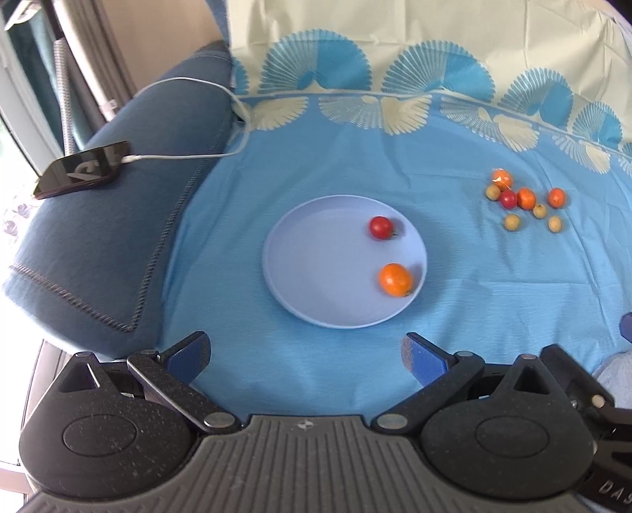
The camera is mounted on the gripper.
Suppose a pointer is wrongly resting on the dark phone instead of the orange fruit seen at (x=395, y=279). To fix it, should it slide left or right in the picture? Right
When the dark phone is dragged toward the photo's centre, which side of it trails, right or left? Left
